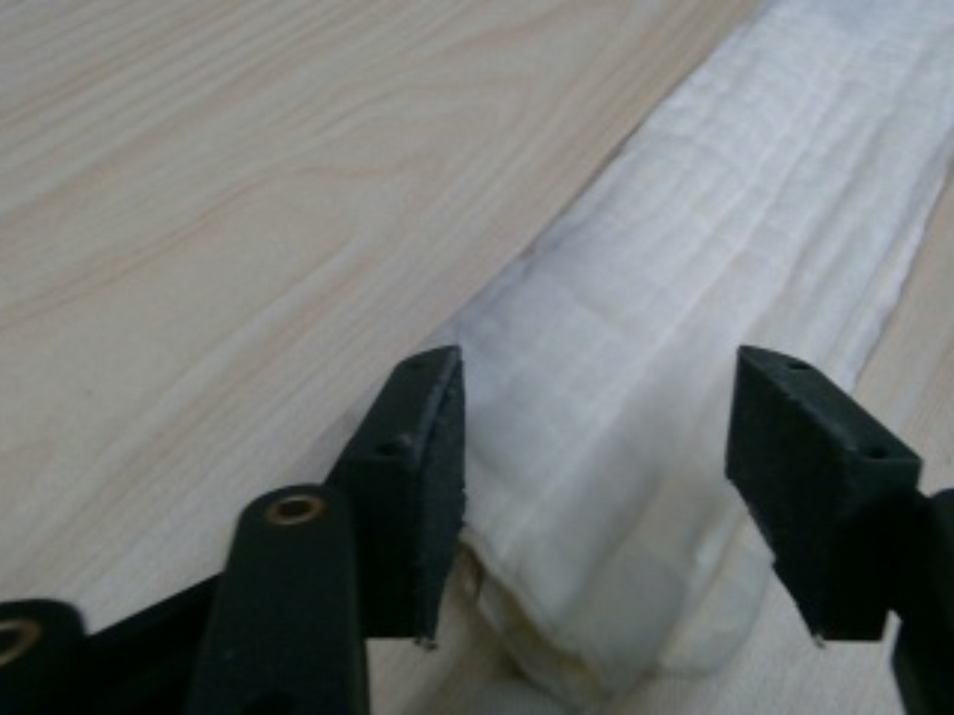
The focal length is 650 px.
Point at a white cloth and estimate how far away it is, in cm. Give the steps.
Position in the image: (737, 239)
Endpoints: (547, 233), (853, 374)
Size in pixels = √((853 - 547)² + (374 - 233)²) = 337 px
True size ≈ 7.8 cm
Distance = focal length · true size / size in pixels = 650 · 7.8 / 337 = 15.0 cm
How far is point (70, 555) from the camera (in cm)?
11.5
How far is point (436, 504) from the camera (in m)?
0.08
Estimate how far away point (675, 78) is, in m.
0.19
